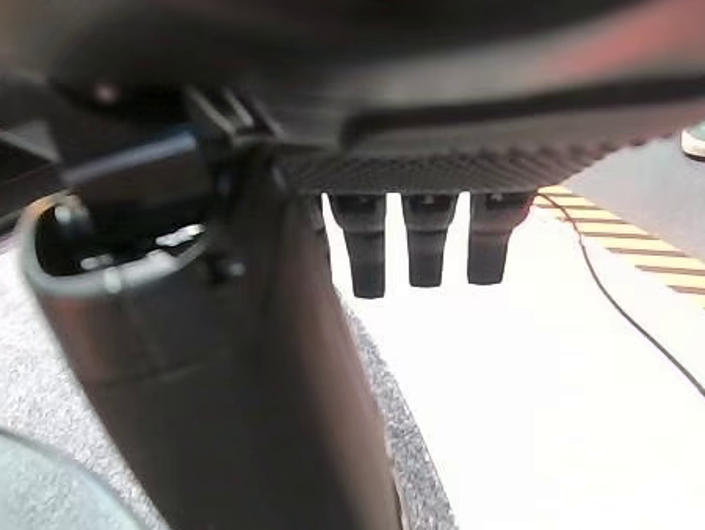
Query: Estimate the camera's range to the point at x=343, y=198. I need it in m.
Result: ~0.114 metres
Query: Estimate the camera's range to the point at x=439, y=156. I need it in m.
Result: ~0.064 metres
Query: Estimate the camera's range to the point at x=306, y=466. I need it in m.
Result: ~0.065 metres
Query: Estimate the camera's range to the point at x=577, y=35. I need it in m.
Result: ~0.049 metres
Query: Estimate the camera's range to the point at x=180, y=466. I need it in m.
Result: ~0.060 metres
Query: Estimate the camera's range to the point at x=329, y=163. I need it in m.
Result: ~0.065 metres
